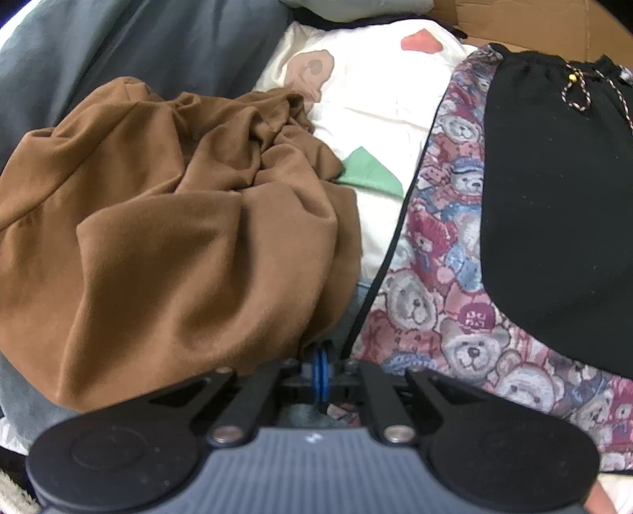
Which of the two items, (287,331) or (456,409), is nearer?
(456,409)

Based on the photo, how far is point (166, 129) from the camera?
179mm

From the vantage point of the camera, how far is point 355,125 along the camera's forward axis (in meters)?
0.281

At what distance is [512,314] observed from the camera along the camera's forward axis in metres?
0.164

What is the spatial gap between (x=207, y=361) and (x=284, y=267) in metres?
0.059

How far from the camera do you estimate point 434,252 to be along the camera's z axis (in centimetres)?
18.8

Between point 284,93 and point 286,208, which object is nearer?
point 286,208

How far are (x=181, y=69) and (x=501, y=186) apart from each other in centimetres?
39.2

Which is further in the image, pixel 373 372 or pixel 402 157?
pixel 402 157

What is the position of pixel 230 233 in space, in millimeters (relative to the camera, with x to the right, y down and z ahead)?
(-44, -21, 144)

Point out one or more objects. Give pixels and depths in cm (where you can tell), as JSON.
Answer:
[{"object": "teddy-bear print cloth", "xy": [447, 253], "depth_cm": 18.6}, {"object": "cardboard box", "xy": [533, 19]}, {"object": "crumpled brown garment", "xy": [165, 237], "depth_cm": 12.4}, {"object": "cream sheet", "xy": [376, 91], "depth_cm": 30.1}]

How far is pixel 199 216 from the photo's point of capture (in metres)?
0.137

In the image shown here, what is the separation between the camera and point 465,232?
0.627ft

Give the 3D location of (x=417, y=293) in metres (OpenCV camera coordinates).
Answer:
(0.065, 0.011, 0.179)

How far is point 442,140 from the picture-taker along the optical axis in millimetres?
226

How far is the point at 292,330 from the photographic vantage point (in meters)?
0.129

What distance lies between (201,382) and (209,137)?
231 mm

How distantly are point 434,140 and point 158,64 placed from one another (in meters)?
0.343
